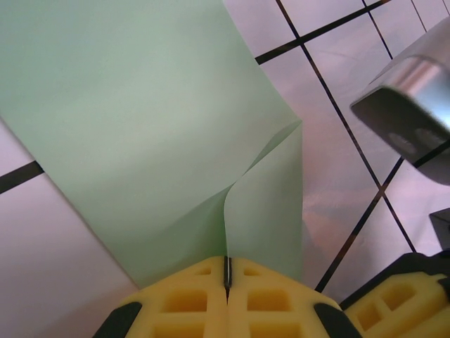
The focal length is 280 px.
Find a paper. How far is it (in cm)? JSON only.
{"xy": [141, 127], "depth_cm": 9.4}
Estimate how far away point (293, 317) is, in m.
0.059
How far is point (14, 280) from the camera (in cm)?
6.8
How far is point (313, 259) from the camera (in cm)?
12.5
